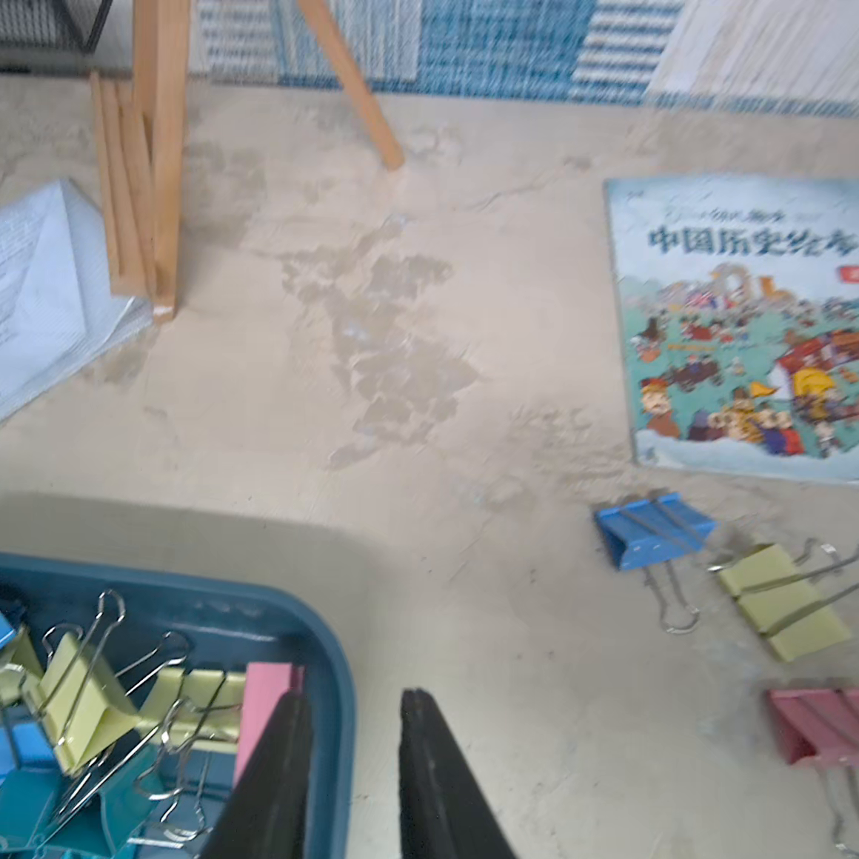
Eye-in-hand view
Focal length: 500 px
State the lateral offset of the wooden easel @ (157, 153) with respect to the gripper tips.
115 millimetres to the left.
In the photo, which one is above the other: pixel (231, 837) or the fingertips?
The fingertips.
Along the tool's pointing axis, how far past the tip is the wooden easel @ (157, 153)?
258 millimetres.
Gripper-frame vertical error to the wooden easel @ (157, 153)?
97 millimetres up.
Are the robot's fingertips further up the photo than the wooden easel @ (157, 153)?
No.
